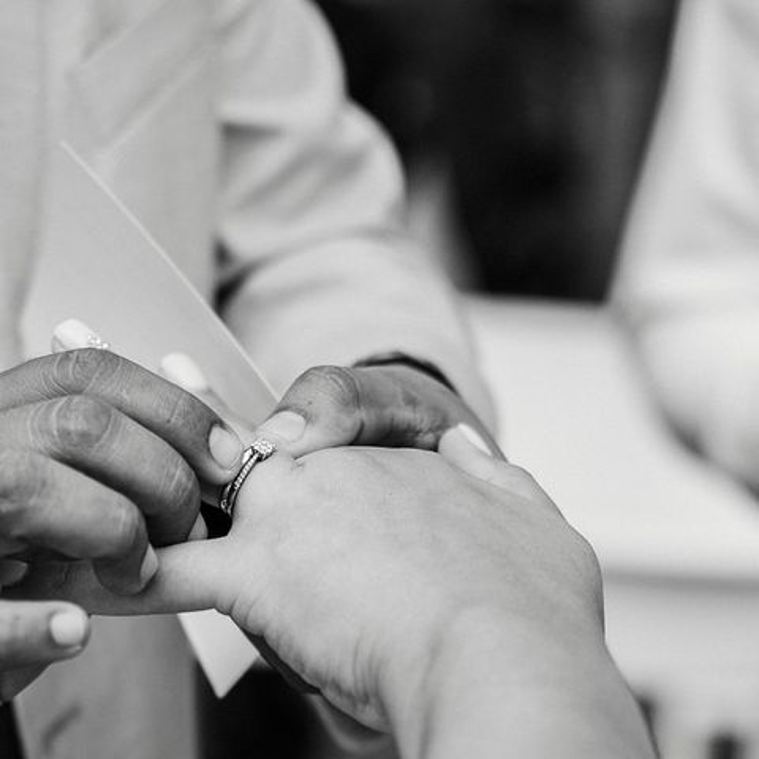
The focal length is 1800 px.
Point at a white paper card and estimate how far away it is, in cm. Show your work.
Pixel: (143, 332)
Opposite edges: (71, 147), (256, 655)
Apparent size = √((256 - 71)² + (655 - 147)²) = 541 px
Real size ≈ 17.5 cm
Depth = focal length × real size / apparent size = 1800 × 17.5 / 541 = 58.2 cm
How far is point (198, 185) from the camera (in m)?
0.702
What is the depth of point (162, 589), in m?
0.522
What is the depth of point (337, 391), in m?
0.568
